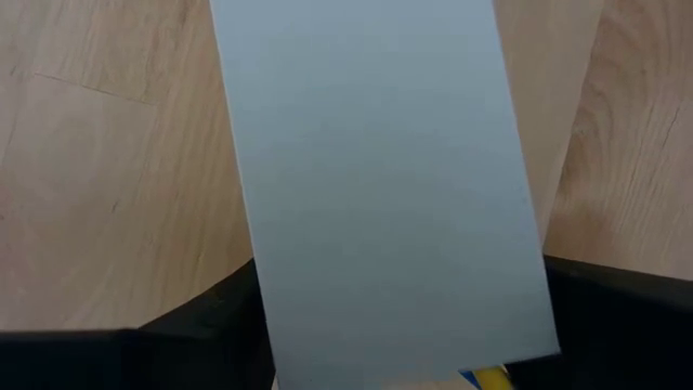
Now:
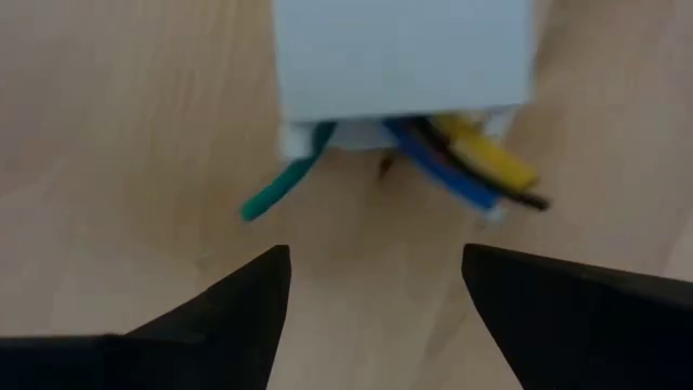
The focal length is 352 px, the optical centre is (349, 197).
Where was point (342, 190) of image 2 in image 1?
hidden
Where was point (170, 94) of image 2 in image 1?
[182, 233]
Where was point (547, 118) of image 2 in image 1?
[599, 229]
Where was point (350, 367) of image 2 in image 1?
out of view
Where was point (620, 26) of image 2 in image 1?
[675, 120]
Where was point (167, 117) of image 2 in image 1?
[179, 256]
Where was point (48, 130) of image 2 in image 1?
[67, 276]
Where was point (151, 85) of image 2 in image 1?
[164, 225]
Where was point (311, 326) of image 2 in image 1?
out of view
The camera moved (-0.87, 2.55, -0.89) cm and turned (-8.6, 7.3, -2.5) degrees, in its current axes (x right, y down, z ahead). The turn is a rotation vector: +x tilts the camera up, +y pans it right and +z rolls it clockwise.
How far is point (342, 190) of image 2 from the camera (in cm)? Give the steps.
Match in image 1: hidden, so can't triangulate
Estimated depth ≈ 12.3 cm
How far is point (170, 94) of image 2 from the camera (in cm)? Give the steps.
Match in image 1: (182, 233)
Lens distortion: small
With the camera's turn undone = (182, 233) rotated by (8.6, -7.3, 2.5) degrees = (123, 172)
Disparity in y = 172 − 94 = 78 px
Pixels from centre = 172 − 197 = -25 px
Depth = (focal length × move down − pixels from centre × move ahead) / disparity = (352 × 2.55 − (-25) × (-0.89)) / 78 = (897.6 − 22.25) / 78 = 875.35 / 78 = 11.2 cm
